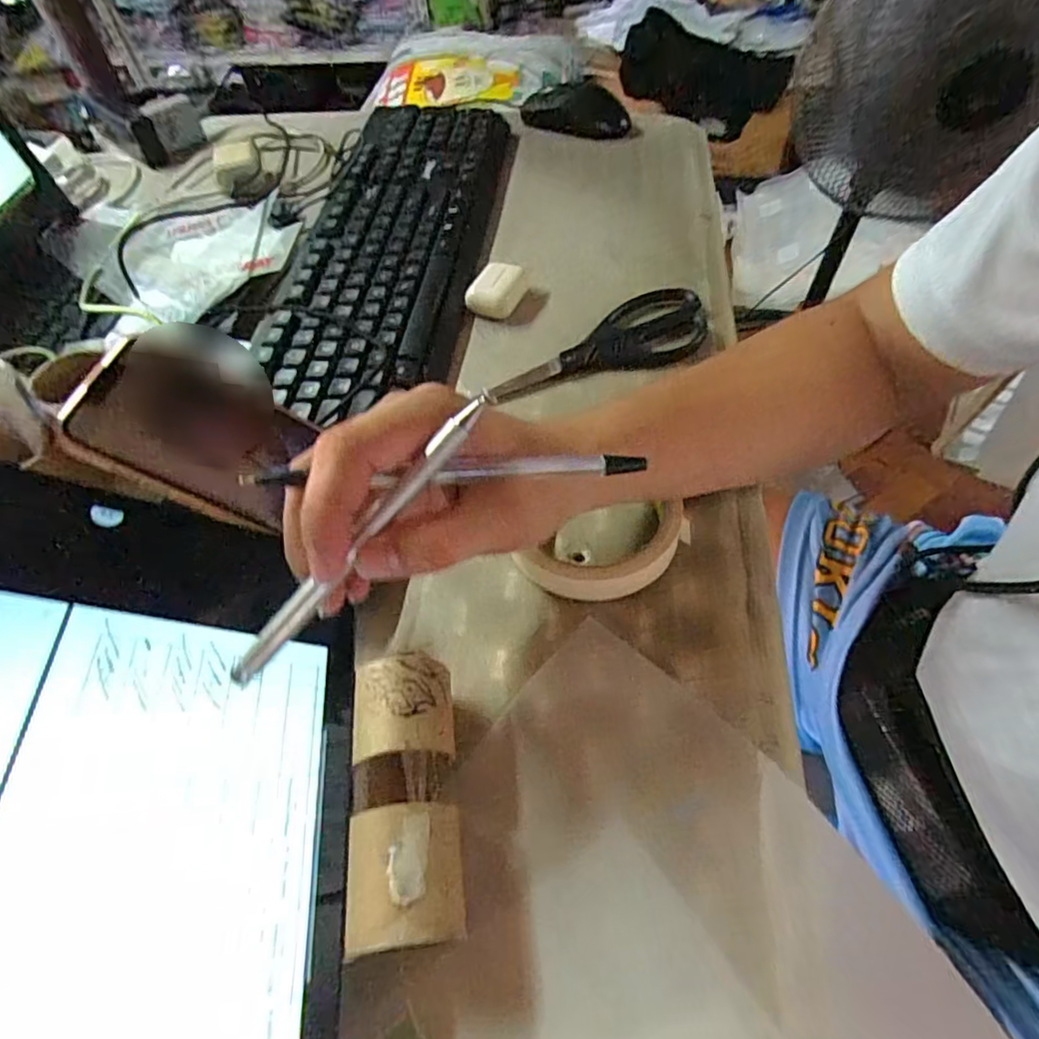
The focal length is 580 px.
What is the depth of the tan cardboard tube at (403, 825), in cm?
23.4
